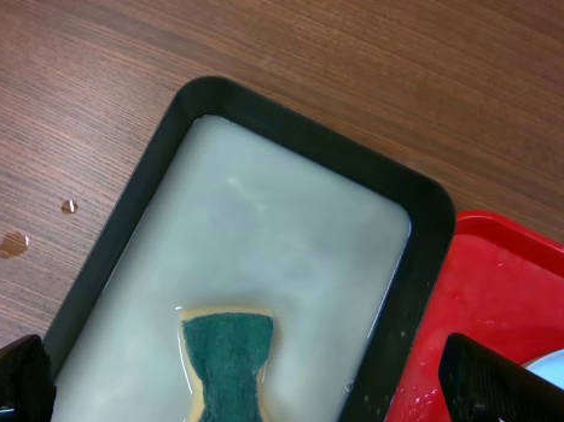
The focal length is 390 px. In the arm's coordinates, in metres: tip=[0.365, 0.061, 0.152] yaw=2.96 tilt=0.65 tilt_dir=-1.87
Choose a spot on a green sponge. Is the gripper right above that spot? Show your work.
Green sponge: at (225, 332)
Where the gripper would land: (224, 319)
Offset right in the picture ≈ 0.000 m
Offset up in the picture ≈ -0.007 m
Picture right, in the arm's axes = (cos(yaw), sin(yaw)) = (cos(2.96), sin(2.96)) = (-0.984, 0.181)
Picture up, in the arm's axes = (-sin(yaw), cos(yaw)) = (-0.181, -0.984)
Move = offset right * picture right + offset up * picture up = 0.000 * (-0.984, 0.181) + (-0.007) * (-0.181, -0.984) = (0.001, 0.007) m
Target = tip + move = (0.365, 0.061) + (0.001, 0.007) = (0.366, 0.068) m
Length of the move = sqrt(0.001^2 + 0.007^2) = 0.007 m
Lined up (within 0.02 m)? 0.007 < 0.02, so yes
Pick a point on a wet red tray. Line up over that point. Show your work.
Wet red tray: at (525, 296)
Where the gripper would land: (224, 319)
Offset right in the picture ≈ 0.213 m
Offset up in the picture ≈ 0.014 m
Picture right, in the arm's axes = (cos(yaw), sin(yaw)) = (cos(2.96), sin(2.96)) = (-0.984, 0.181)
Picture up, in the arm's axes = (-sin(yaw), cos(yaw)) = (-0.181, -0.984)
Move = offset right * picture right + offset up * picture up = 0.213 * (-0.984, 0.181) + 0.014 * (-0.181, -0.984) = (-0.212, 0.025) m
Target = tip + move = (0.365, 0.061) + (-0.212, 0.025) = (0.153, 0.086) m
Length of the move = sqrt((-0.212)^2 + 0.025^2) = 0.213 m
Lined up to begin with (within 0.02 m)? 0.213 >= 0.02, so no
